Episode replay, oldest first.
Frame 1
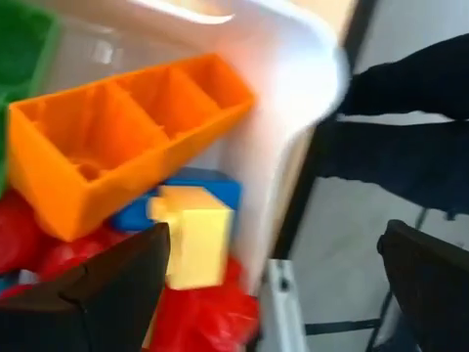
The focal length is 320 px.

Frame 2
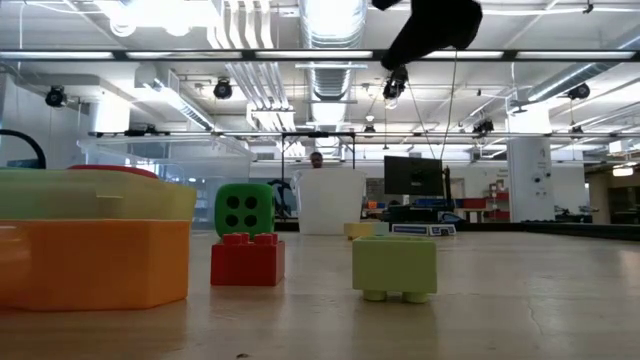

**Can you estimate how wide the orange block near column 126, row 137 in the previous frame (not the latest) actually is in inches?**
1.5 inches

